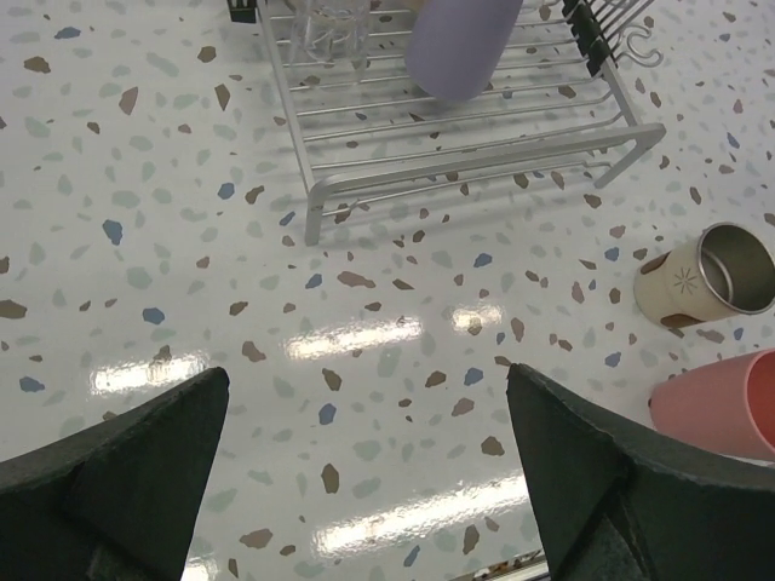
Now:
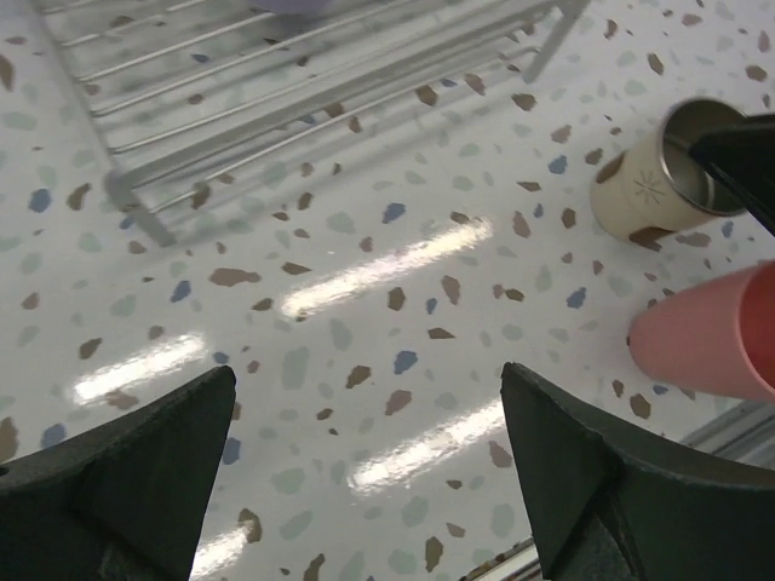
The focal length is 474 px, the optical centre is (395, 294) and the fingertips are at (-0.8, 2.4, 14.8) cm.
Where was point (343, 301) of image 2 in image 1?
[434, 319]
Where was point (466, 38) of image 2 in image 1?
[561, 147]
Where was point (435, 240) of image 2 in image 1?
[510, 288]
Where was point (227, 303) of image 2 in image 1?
[346, 298]
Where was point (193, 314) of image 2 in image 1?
[320, 300]
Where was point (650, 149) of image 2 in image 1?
[691, 251]
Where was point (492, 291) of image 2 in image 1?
[548, 337]
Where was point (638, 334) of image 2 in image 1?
[658, 399]
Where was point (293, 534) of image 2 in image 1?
[363, 494]
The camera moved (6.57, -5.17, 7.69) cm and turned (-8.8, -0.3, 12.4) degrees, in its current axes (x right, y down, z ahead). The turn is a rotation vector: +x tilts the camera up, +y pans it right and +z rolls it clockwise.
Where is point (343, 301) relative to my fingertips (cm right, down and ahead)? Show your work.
Match in image 1: (434, 319)
Lens distortion: small
Corrected for the turn = (434, 319) rotated by (8.8, 0.3, -12.4) degrees = (433, 237)
Disparity in x = 433 - 343 = 90 px
Pixels from centre = 433 - 395 = 38 px
Depth = (focal length * move right - pixels from centre * move ahead) / disparity = (474 * 6.57 - 38 * 7.69) / 90 = (3114.18 - 292.22) / 90 = 2821.96 / 90 = 31.4 cm
Right of the camera = (x - centre x) * depth / focal length = (343 - 395) * 31.4 / 474 = -3.4 cm
Down from the camera = (y - centre y) * depth / focal length = (301 - 294) * 31.4 / 474 = 0.5 cm
Offset = (right, down, depth) - fingertips = (-3.4, 0.5, 31.4) - (-0.8, 2.4, 14.8) = (-2.6, -1.9, 16.6) cm
Is that point where the fingertips would close? no
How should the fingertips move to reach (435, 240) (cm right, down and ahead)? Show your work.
Match in image 1: (510, 288)
Lens distortion: small
Corrected for the turn = (510, 288) rotated by (8.8, 0.3, -12.4) degrees = (503, 189)
Disparity in x = 503 - 435 = 68 px
Pixels from centre = 503 - 395 = 108 px
Depth = (focal length * move right - pixels from centre * move ahead) / disparity = (474 * 6.57 - 108 * 7.69) / 68 = (3114.18 - 830.52) / 68 = 2283.66 / 68 = 33.6 cm
Right of the camera = (x - centre x) * depth / focal length = (435 - 395) * 33.6 / 474 = 2.8 cm
Down from the camera = (y - centre y) * depth / focal length = (240 - 294) * 33.6 / 474 = -3.8 cm
Offset = (right, down, depth) - fingertips = (2.8, -3.8, 33.6) - (-0.8, 2.4, 14.8) = (3.6, -6.2, 18.8) cm
Is that point where the fingertips would close? no
